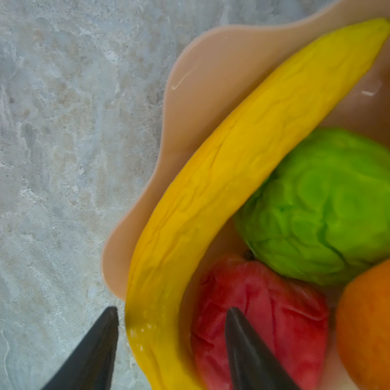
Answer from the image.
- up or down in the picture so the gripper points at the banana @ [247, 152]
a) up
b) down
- a)
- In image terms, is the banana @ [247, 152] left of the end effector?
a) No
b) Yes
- a)
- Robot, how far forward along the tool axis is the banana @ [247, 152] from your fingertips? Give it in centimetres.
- 1.2 cm
